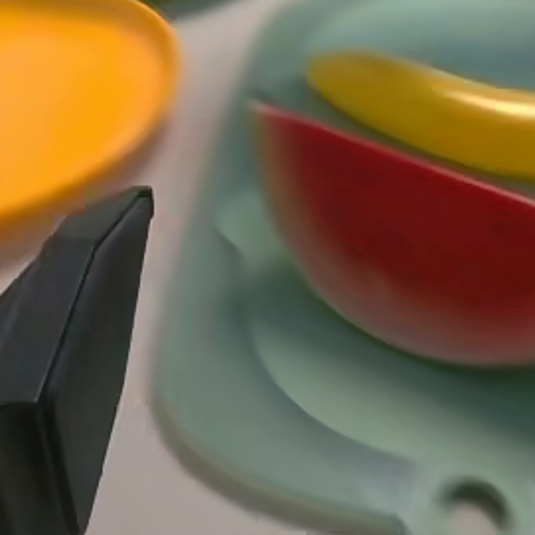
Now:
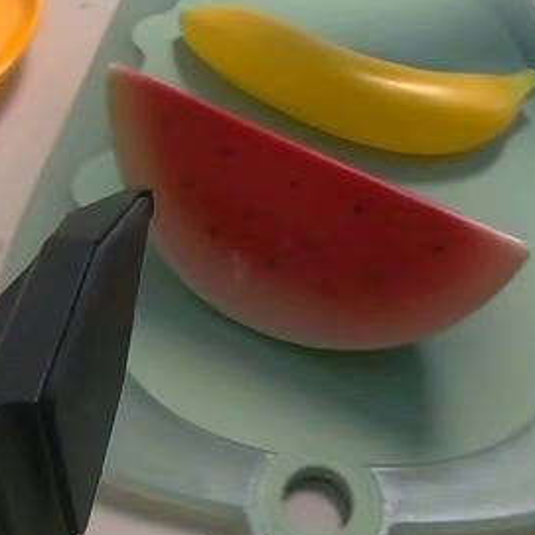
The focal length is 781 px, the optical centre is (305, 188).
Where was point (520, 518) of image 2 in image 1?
out of view
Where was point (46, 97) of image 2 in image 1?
[189, 145]
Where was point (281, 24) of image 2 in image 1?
[403, 62]
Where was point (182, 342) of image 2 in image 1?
[331, 362]
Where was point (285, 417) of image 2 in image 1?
[435, 431]
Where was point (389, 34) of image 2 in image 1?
[508, 65]
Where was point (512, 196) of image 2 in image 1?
out of view
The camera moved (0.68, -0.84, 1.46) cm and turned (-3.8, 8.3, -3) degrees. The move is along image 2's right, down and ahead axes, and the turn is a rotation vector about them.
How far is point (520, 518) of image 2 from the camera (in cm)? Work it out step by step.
In image 1: out of view, so can't triangulate
Depth by eye ≈ 21.5 cm
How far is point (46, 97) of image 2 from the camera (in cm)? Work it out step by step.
In image 1: (189, 145)
Lens distortion: small
With the camera's turn undone = (189, 145) rotated by (3.8, -8.3, 3) degrees = (73, 81)
Parallax in x = 73 − 46 = 27 px
Pixels from centre = 73 − 305 = -232 px
Depth = (focal length × move right − pixels from centre × move ahead) / parallax = (781 × 0.68 − (-232) × 1.46) / 27 = (531.08 − (-338.72)) / 27 = 869.8 / 27 = 32.2 cm
